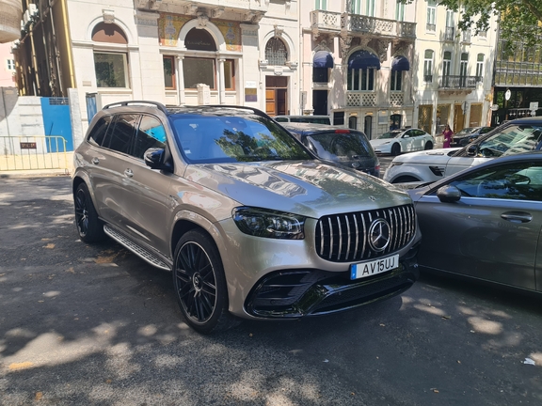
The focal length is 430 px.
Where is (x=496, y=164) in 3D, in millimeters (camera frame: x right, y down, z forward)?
(2283, -386, 4426)

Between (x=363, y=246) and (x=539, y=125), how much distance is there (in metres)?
5.07

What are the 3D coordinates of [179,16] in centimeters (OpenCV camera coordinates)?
(-445, -905, 2081)

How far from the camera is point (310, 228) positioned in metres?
3.10

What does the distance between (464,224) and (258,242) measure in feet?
7.95

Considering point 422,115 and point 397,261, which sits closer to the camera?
point 397,261

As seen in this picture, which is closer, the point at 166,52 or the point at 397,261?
the point at 397,261

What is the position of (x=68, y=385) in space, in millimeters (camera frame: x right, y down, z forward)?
(-1378, 1243, 2902)

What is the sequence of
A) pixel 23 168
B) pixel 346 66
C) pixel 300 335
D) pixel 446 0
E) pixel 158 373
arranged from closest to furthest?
pixel 158 373
pixel 300 335
pixel 23 168
pixel 446 0
pixel 346 66

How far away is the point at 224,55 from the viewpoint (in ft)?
73.1

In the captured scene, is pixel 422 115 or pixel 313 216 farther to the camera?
pixel 422 115

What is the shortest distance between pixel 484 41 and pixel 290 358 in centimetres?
4022

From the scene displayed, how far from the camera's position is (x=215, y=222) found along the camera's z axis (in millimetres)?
3296

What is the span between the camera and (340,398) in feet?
9.29

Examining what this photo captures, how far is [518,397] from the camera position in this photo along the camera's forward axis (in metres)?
2.91

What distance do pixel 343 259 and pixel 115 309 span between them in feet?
7.39

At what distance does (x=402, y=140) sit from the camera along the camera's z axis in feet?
73.3

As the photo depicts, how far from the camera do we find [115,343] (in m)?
3.45

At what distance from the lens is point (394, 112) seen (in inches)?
1219

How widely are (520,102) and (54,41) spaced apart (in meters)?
39.3

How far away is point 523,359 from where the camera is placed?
3378mm

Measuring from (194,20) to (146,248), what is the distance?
19467 mm

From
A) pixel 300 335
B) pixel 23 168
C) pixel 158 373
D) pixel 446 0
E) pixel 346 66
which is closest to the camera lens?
pixel 158 373
